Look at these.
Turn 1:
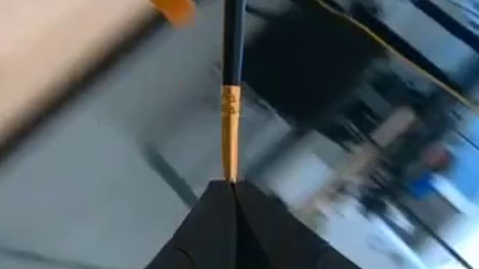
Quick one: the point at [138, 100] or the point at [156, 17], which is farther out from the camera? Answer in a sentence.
Checking the point at [156, 17] against the point at [138, 100], the farther from the camera turns out to be the point at [138, 100].
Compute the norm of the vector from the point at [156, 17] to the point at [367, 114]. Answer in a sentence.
The distance separating the point at [156, 17] and the point at [367, 114] is roughly 2.62 m.
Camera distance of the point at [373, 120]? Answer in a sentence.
The photo places the point at [373, 120] at a depth of 2.97 m.
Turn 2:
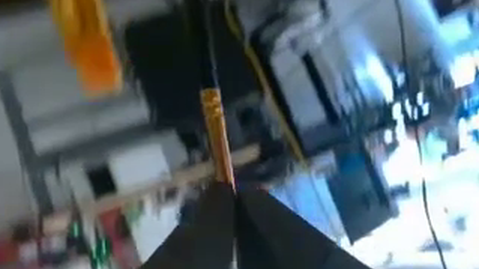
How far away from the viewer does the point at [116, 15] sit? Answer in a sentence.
The distance from the camera to the point at [116, 15] is 2.39 m.
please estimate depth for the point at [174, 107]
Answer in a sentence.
The distance from the camera to the point at [174, 107] is 2.53 m.
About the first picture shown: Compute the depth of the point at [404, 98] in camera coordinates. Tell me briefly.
The point at [404, 98] sits 2.94 m from the camera.
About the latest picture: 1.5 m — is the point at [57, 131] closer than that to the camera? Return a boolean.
False
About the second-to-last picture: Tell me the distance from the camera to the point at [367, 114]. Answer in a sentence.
The point at [367, 114] has a depth from the camera of 2.98 m.
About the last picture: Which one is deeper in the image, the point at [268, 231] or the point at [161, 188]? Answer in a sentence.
Comparing the point at [268, 231] and the point at [161, 188], the more distant object is the point at [161, 188].
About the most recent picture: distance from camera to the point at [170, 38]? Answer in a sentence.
Relative to the camera, the point at [170, 38] sits at a depth of 2.54 m.
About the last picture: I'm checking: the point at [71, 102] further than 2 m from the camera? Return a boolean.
True
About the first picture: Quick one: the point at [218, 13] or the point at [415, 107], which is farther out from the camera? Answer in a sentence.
Out of the point at [415, 107] and the point at [218, 13], the one further from the camera is the point at [415, 107].
